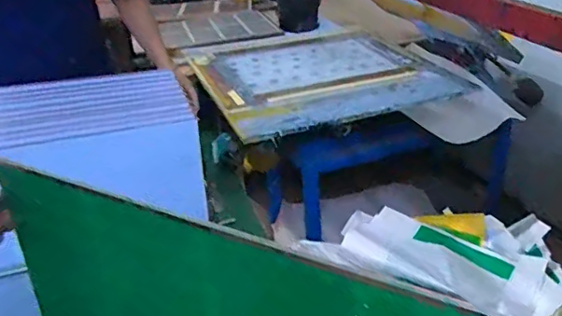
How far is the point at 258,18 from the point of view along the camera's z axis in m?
2.33

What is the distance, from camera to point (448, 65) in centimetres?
206.0

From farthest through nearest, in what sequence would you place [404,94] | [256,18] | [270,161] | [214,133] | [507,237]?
[214,133] > [256,18] > [270,161] > [404,94] > [507,237]

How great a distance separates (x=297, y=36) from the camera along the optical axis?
2068 millimetres

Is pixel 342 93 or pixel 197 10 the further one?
pixel 197 10

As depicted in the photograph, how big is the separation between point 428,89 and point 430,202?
0.77m

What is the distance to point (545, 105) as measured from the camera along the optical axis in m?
1.82

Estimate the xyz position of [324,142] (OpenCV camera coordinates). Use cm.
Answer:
(13.4, -4.8, 165.3)

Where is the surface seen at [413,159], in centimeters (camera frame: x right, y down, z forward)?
(50.8, 0.8, 205.7)

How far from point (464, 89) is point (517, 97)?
0.46 meters

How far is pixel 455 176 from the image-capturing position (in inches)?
83.45

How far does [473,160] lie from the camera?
81.53 inches

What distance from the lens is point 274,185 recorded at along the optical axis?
6.790 feet

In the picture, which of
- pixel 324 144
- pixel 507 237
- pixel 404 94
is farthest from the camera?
pixel 324 144

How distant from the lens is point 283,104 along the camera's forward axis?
147.4 cm

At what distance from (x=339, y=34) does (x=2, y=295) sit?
4.691 feet

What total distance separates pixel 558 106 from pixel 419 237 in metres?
0.82

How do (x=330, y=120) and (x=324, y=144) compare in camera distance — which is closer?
(x=330, y=120)

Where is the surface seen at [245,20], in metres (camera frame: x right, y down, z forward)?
(-0.145, -0.592, 2.363)

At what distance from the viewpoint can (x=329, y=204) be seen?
80.73 inches

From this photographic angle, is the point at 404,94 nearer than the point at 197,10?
Yes

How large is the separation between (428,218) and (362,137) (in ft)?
1.35

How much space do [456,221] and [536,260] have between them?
8.07 inches
